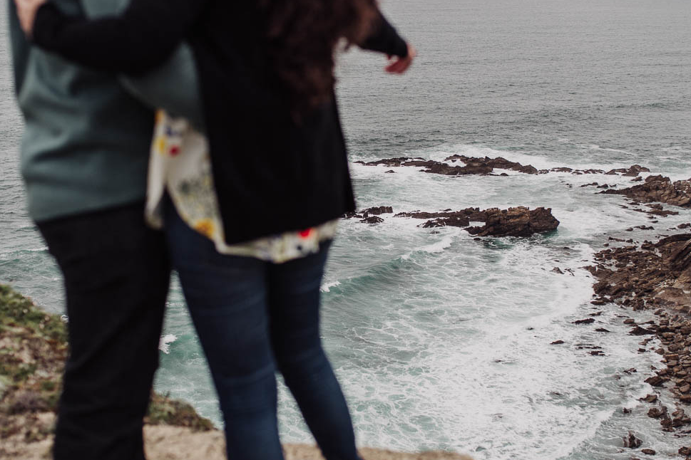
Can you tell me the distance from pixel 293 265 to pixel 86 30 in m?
1.00

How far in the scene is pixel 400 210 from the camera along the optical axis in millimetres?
34490

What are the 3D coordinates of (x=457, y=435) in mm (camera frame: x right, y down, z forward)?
(2605, 4804, 17635)

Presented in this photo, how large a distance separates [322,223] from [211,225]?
384 millimetres

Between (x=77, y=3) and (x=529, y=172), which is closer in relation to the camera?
(x=77, y=3)

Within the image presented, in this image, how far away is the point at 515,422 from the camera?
59.7ft

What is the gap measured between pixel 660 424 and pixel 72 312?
18.4 m

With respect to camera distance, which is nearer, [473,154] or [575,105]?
[473,154]

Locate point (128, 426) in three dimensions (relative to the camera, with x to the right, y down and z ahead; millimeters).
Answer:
(-780, 709, 2681)

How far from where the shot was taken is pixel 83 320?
2.52 m

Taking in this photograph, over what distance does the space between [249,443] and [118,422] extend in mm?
482

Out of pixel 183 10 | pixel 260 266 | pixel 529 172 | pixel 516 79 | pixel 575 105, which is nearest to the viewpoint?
pixel 183 10

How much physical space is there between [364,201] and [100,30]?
33.5 metres

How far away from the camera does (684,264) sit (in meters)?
26.4

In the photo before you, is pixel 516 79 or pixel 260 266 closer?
pixel 260 266

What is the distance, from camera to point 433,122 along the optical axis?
5632 cm

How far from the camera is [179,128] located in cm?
228

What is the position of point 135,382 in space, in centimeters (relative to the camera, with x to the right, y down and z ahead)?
(-75, 54, 264)

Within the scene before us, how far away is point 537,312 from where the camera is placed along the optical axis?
80.3 ft

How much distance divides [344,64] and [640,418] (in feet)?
59.5

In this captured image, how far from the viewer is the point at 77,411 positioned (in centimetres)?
259

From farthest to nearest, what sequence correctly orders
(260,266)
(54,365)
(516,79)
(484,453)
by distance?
(516,79) → (484,453) → (54,365) → (260,266)

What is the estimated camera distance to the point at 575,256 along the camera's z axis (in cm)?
2922
